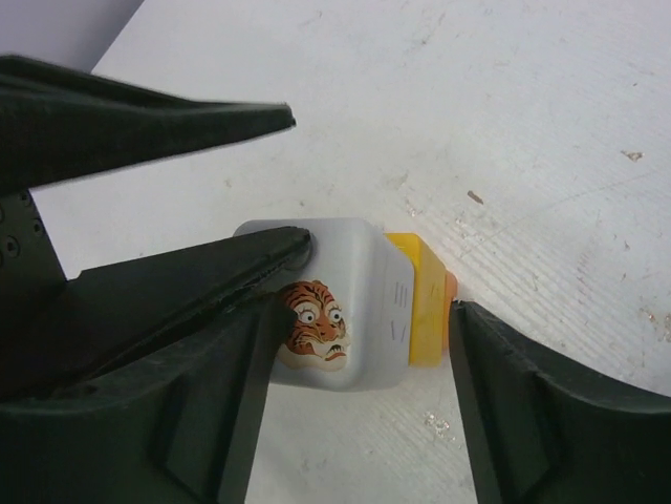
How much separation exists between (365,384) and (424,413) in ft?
0.47

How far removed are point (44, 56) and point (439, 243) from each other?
43.5 centimetres

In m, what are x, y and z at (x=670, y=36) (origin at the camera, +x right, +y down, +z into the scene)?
(0.200, -0.129, 0.253)

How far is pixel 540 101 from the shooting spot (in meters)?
0.28

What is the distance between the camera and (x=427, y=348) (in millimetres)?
213

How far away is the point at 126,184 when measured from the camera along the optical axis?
0.42 meters

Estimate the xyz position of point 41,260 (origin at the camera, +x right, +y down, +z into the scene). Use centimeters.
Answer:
(-8.3, 0.2, 13.4)

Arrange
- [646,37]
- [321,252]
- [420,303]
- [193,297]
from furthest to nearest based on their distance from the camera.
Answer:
[646,37], [420,303], [321,252], [193,297]

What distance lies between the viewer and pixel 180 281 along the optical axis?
13.7 centimetres

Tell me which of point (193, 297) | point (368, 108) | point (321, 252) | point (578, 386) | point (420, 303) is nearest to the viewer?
point (578, 386)

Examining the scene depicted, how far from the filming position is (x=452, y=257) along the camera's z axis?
0.921ft

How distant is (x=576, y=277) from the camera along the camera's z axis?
0.816 feet

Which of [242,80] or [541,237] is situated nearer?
[541,237]

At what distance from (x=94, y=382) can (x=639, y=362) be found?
251 millimetres

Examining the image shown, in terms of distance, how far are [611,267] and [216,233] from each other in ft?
0.90

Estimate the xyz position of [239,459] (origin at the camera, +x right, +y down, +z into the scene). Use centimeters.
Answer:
(-2.4, 5.2, 11.5)

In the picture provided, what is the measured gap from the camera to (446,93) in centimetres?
30.6

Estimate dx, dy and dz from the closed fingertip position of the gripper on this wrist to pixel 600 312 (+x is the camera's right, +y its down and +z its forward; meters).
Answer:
(0.138, 0.015, 0.091)

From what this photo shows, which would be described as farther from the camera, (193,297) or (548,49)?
(548,49)

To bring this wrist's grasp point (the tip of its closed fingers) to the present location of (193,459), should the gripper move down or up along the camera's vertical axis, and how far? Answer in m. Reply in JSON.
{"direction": "down", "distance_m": 0.021}

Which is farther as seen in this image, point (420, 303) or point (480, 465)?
point (420, 303)

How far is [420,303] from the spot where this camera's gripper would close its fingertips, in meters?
0.06

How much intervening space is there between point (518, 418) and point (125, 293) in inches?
4.33

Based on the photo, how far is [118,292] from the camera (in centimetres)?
13.7

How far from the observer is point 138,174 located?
0.41m

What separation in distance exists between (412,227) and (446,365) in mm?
90

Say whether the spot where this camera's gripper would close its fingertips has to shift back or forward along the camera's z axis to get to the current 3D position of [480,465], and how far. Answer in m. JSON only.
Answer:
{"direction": "back", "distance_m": 0.040}
